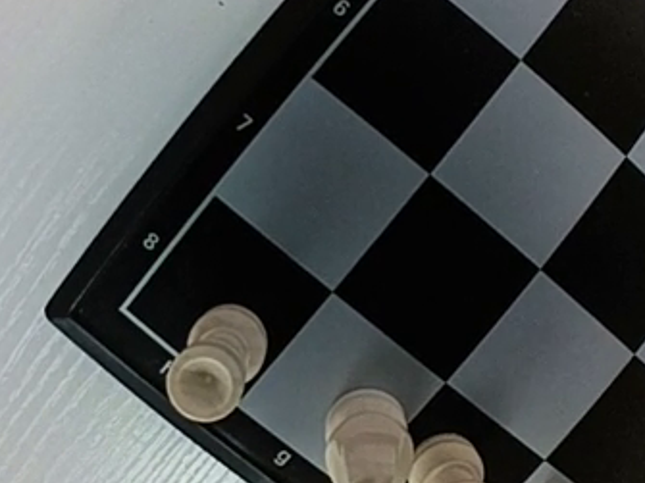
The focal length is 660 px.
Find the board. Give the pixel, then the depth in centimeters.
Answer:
(285, 66), 13.3 centimeters

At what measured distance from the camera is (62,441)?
0.157 metres

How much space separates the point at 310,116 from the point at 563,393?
8.2 centimetres

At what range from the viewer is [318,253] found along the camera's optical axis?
0.136 m

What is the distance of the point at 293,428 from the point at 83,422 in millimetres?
57

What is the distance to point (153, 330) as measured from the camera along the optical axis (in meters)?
0.138

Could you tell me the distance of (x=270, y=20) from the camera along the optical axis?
0.133 metres

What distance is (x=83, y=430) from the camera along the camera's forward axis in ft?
0.512

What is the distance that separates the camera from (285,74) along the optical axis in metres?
0.133

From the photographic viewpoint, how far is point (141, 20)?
0.146 m

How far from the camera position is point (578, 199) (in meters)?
0.135

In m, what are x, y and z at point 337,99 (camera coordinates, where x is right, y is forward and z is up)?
(0.003, 0.133, 0.029)

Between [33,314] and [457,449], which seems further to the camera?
[33,314]

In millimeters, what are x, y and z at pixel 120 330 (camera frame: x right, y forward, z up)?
(-44, 138, -19)

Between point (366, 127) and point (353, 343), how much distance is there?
45 mm

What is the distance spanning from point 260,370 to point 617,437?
0.084m
